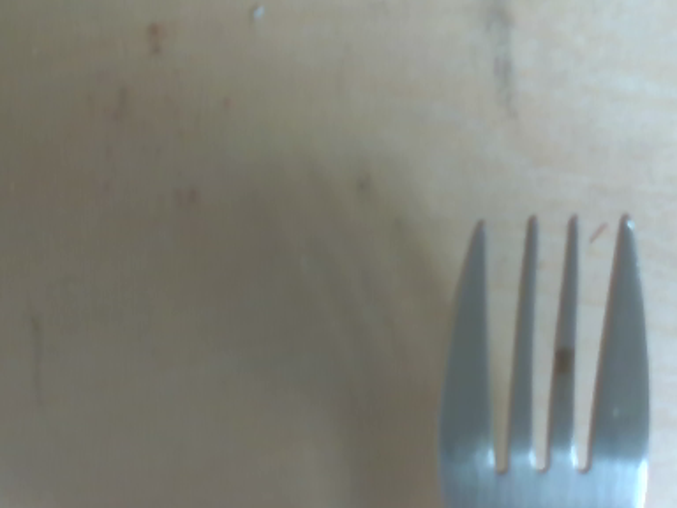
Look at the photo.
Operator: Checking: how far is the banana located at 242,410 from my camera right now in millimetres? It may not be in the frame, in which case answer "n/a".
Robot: n/a
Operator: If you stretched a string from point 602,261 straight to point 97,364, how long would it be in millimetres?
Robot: 77 mm.
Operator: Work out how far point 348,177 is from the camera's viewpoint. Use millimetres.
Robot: 160 mm.
